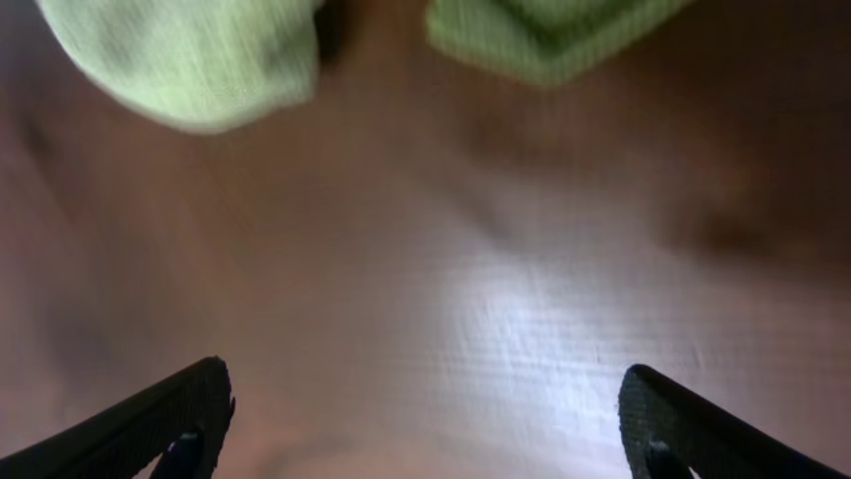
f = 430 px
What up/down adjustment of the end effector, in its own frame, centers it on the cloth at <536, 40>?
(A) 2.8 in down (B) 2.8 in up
B
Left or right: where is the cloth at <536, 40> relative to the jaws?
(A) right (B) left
A
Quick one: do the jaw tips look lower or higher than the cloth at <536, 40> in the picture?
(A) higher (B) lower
B
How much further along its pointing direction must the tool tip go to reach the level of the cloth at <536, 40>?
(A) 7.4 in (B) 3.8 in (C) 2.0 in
C
